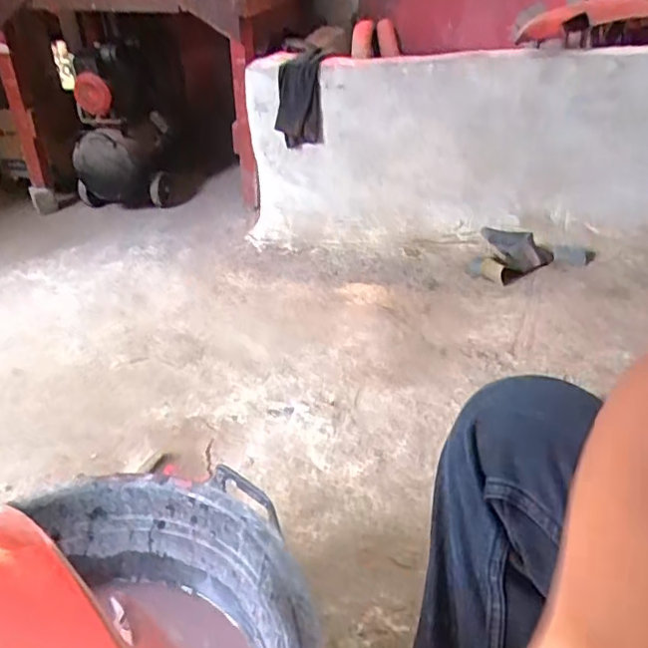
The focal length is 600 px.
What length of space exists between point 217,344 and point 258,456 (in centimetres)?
37.1

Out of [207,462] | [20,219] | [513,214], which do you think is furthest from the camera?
[20,219]

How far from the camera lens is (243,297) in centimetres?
145.5

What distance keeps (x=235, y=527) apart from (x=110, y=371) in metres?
0.712

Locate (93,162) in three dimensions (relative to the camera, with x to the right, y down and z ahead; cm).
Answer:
(-72.8, -50.8, 189.8)

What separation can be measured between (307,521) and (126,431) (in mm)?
408

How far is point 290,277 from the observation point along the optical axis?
4.900 feet

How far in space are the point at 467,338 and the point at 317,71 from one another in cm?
72.4

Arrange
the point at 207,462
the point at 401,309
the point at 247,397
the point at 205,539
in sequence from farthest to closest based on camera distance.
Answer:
the point at 401,309
the point at 247,397
the point at 207,462
the point at 205,539

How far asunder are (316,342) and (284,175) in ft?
1.845

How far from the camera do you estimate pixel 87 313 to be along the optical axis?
144.9 centimetres

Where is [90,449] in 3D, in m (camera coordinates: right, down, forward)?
(-0.410, 0.219, 1.055)

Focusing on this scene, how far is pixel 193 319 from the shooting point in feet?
4.619

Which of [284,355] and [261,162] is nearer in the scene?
[284,355]

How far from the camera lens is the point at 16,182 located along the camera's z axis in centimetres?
223.7

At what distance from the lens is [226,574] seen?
67.7 centimetres

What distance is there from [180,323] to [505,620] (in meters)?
1.113

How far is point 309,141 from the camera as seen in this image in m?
1.534

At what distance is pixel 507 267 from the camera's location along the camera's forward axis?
142.9 cm

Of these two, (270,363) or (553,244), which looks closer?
(270,363)

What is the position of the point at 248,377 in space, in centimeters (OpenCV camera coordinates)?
(-14.7, 10.4, 117.7)

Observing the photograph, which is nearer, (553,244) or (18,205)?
(553,244)

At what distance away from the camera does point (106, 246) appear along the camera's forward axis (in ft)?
5.836
